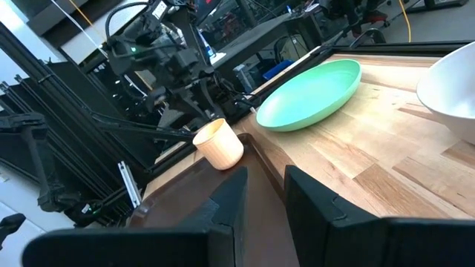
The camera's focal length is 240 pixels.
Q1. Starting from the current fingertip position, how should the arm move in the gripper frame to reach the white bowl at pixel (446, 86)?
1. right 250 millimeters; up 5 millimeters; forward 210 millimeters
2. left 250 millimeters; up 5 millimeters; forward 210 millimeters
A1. 1

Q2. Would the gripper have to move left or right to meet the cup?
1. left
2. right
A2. 1

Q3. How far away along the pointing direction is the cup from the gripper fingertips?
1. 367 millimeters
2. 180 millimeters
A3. 1

